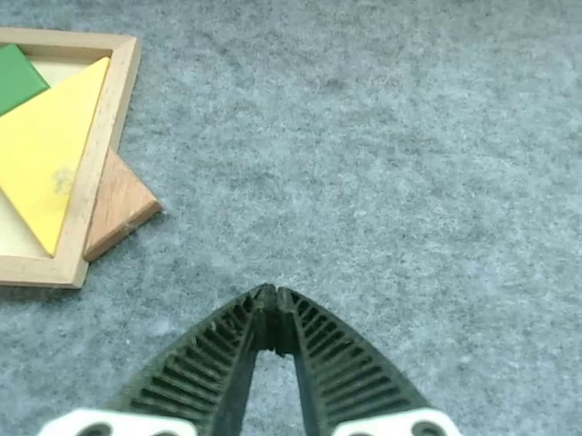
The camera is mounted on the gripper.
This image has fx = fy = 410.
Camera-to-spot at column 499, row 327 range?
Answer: Its depth is about 16 cm.
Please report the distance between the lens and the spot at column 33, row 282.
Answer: I'd estimate 15 cm.
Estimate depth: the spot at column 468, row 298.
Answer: 16 cm, roughly.
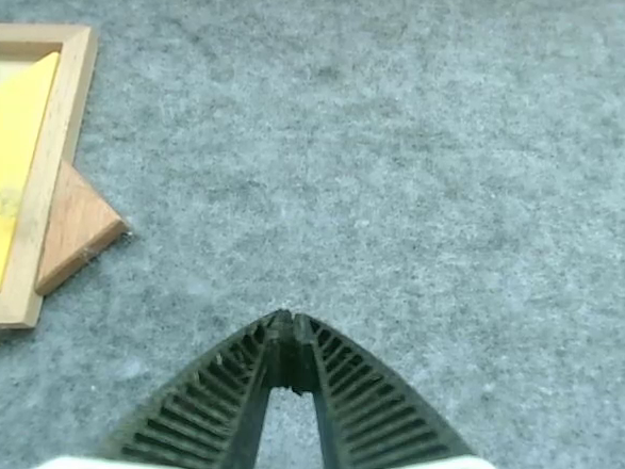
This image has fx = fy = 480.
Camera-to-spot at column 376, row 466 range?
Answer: Its depth is about 8 cm.
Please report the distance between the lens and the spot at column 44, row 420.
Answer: I'd estimate 15 cm.
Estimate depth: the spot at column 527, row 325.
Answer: 16 cm, roughly.
